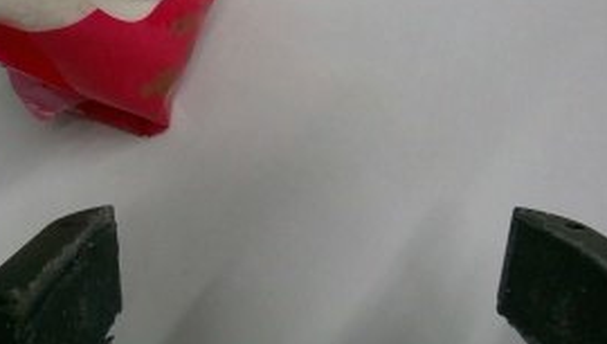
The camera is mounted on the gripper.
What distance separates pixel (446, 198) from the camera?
About 14.7 centimeters.
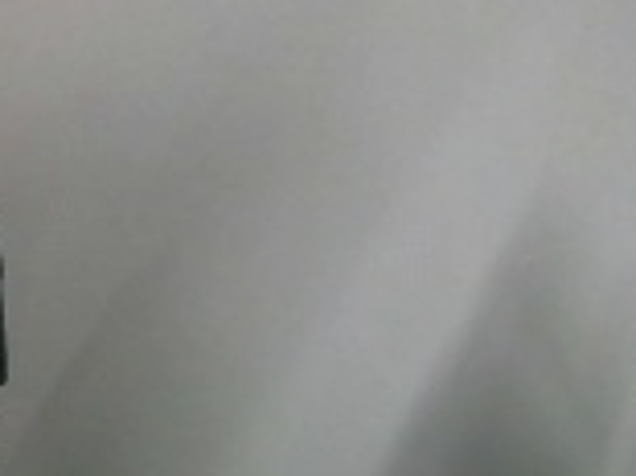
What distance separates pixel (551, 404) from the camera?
About 12.5 centimeters.
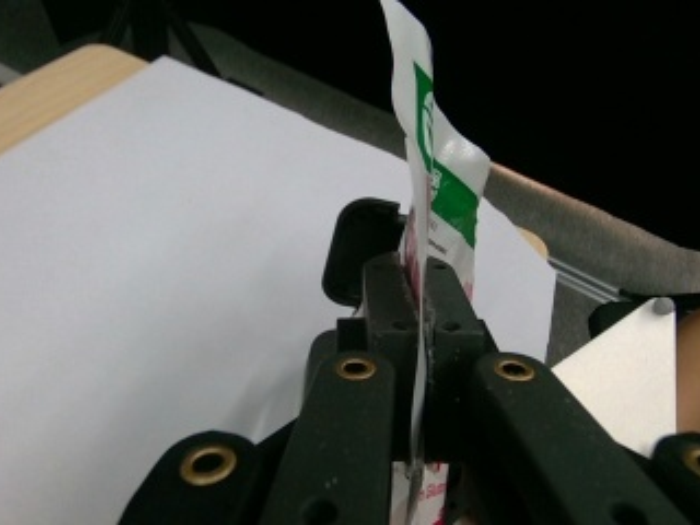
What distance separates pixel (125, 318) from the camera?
About 35.5 centimeters.
